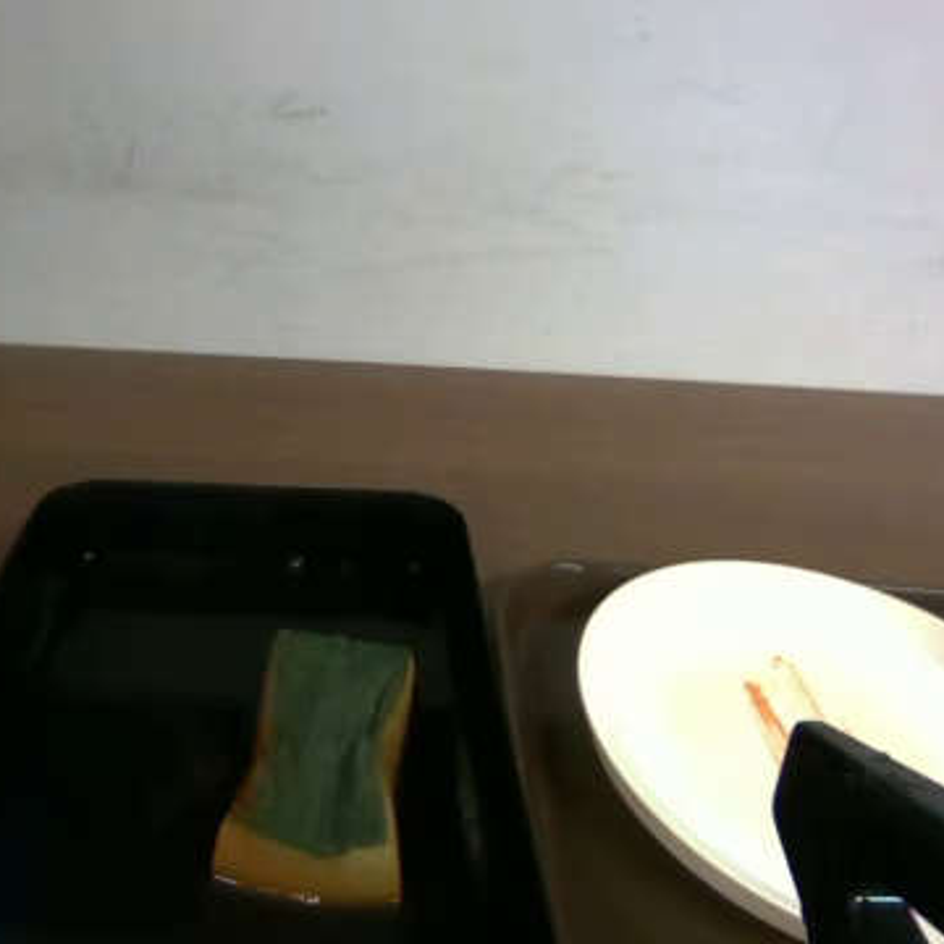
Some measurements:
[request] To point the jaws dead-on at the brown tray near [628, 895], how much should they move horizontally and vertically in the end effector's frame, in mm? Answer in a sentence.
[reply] The alignment correction needed for the brown tray near [628, 895] in gripper coordinates is 85 mm right and 169 mm down.
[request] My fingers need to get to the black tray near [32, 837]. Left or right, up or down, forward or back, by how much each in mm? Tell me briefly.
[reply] Estimate: 107 mm left, 155 mm down and 124 mm forward.
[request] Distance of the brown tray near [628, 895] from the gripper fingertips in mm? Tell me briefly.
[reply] 221 mm away.
